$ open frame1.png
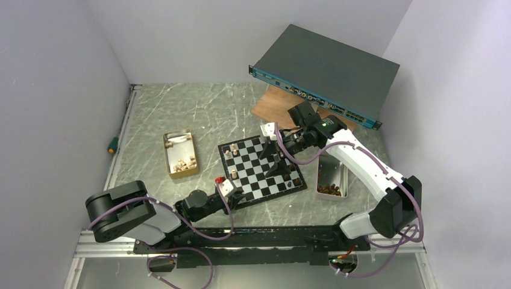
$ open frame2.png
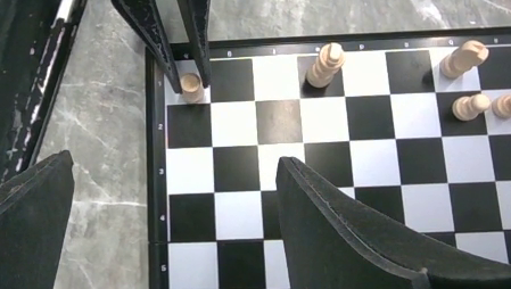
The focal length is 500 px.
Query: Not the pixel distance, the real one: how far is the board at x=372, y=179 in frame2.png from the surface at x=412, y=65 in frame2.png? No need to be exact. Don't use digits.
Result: eighty-seven millimetres
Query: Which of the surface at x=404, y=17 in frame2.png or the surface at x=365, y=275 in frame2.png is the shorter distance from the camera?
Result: the surface at x=365, y=275 in frame2.png
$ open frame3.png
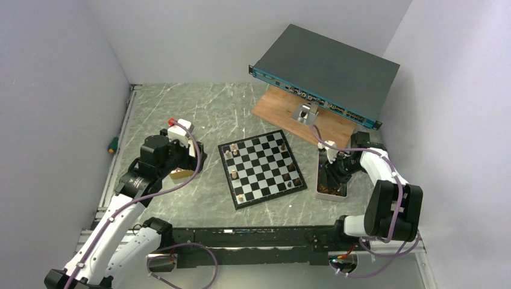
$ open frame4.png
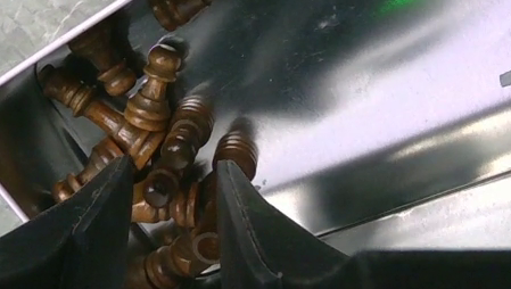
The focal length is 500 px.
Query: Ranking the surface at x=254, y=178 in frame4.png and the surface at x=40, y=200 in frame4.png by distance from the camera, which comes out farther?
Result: the surface at x=254, y=178 in frame4.png
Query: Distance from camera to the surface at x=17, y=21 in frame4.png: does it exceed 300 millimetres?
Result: no
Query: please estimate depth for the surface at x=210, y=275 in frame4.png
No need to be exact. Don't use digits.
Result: two hundred seven millimetres
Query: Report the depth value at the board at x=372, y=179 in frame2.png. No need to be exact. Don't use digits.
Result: three hundred fifty-two millimetres
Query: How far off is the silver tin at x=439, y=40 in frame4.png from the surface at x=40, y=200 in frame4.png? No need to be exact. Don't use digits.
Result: one hundred thirty-five millimetres
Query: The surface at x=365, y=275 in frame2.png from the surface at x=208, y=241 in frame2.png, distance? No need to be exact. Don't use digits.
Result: two hundred seventy millimetres
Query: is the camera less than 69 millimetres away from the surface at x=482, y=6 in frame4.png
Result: no
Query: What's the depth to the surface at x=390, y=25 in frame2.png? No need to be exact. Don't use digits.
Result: three hundred eighty-six millimetres
